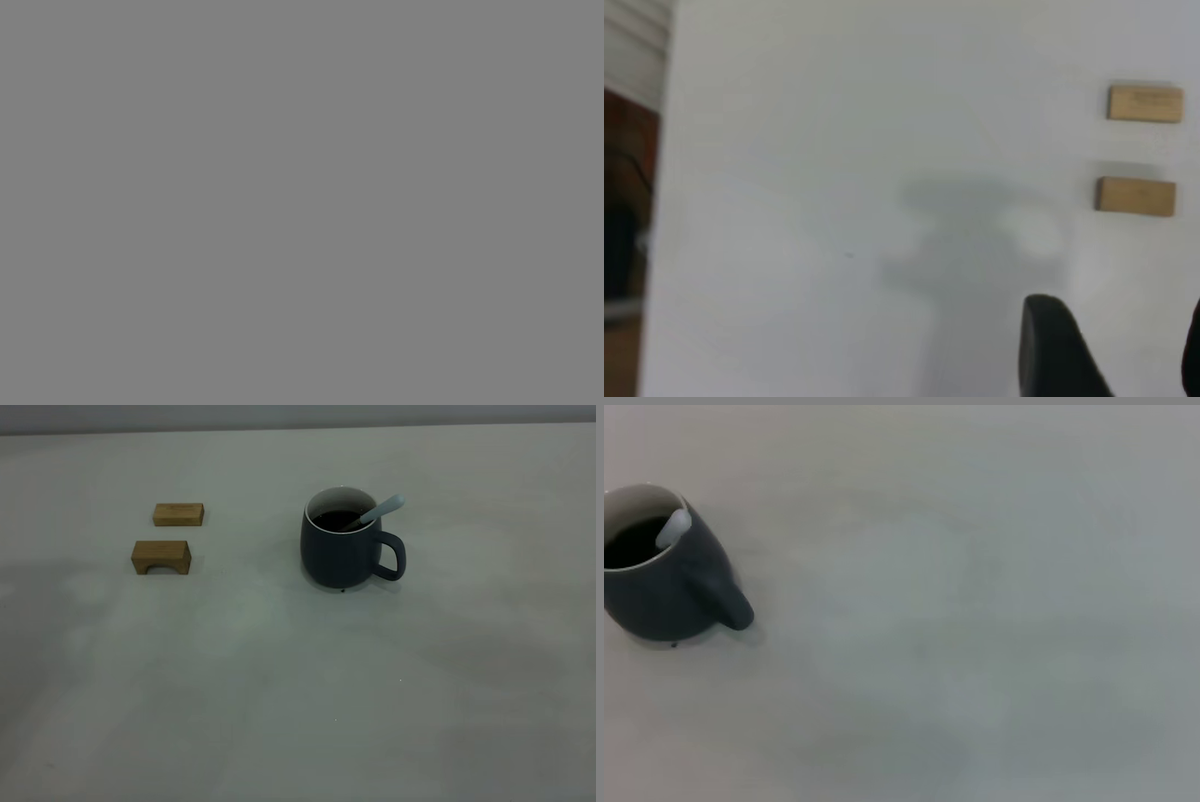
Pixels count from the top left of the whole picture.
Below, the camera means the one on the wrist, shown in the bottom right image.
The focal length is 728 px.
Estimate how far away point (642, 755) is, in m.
0.505
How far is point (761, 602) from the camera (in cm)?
56.7
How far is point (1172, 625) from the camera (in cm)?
55.6
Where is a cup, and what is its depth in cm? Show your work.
Pixel: (658, 598)
Edge pixels: (679, 494), (679, 641)
Span in pixels = 641 - 494 = 147 px
Physical span ~ 11.2 cm
Distance = focal length * physical span / span in pixels = 728 * 11.2 / 147 = 55.5 cm
